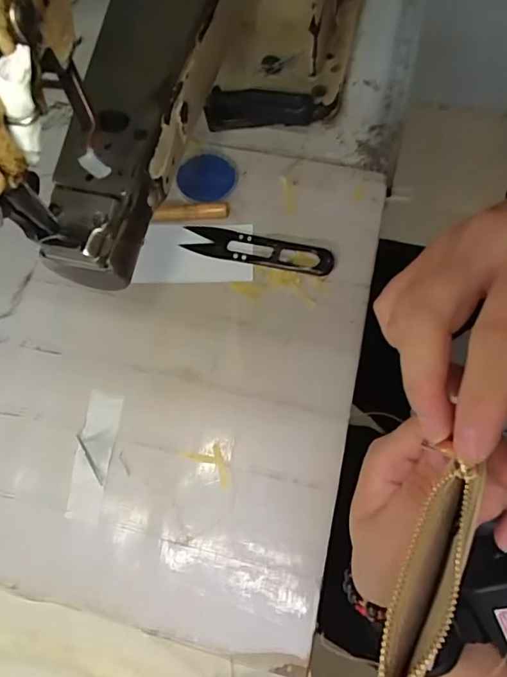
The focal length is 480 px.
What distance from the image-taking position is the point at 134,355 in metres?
0.356

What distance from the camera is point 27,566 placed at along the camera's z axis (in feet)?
1.038

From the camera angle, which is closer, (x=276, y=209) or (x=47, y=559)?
(x=47, y=559)

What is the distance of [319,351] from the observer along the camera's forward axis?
14.37 inches

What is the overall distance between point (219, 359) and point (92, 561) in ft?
0.522

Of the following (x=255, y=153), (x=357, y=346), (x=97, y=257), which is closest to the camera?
(x=97, y=257)

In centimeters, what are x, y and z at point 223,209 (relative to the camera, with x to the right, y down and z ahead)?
(-2.4, -10.3, 38.5)

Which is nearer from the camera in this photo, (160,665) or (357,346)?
(160,665)

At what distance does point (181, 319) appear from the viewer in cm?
36.5

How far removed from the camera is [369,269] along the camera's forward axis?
379 millimetres

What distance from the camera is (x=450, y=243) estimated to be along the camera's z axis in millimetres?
194

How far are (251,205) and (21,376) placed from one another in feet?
0.722

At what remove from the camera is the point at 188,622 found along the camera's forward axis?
12.07 inches

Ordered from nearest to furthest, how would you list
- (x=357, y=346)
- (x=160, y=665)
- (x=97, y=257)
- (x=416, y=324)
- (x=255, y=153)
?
(x=416, y=324)
(x=97, y=257)
(x=160, y=665)
(x=357, y=346)
(x=255, y=153)

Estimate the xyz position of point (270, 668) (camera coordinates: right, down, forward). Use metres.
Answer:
(0.010, 0.203, 0.297)

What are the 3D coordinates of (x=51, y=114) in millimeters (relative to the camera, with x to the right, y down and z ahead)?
(-175, -194, 418)

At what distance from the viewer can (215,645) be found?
30.1 cm

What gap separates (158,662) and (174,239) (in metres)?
0.292

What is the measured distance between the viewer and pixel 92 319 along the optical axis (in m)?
0.361

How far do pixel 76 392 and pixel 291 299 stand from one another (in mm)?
174

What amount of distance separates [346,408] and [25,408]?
231 millimetres

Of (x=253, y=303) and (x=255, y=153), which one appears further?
(x=255, y=153)

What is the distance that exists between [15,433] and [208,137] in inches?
11.08
